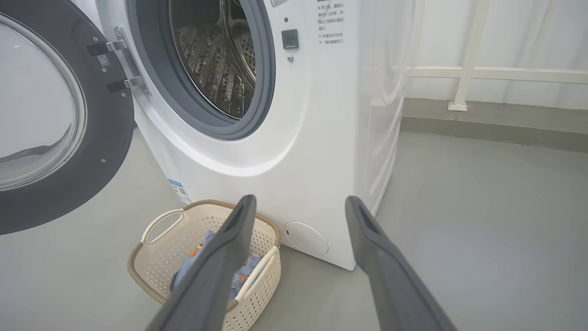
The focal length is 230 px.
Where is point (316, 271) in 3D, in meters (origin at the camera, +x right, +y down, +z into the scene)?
(0.056, 0.209, 0.536)

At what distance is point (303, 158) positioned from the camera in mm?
374

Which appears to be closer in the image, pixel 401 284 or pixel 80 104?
pixel 401 284

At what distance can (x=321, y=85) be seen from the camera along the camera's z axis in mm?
289

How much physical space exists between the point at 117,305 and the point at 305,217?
501mm

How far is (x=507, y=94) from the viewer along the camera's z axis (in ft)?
3.170

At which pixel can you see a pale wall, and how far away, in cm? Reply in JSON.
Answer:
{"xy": [505, 37], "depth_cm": 81.0}

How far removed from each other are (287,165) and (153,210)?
26.29 inches

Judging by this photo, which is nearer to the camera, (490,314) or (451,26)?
(490,314)

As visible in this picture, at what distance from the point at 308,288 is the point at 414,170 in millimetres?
564

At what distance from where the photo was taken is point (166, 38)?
484 millimetres

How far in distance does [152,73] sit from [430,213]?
77.7 centimetres

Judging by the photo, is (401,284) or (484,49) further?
(484,49)

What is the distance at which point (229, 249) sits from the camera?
0.261ft

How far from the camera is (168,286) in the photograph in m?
0.528

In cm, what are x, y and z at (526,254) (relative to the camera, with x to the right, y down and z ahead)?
(53.3, 16.3, 48.9)

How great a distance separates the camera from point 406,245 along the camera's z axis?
557 mm

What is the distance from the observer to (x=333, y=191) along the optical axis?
385 mm
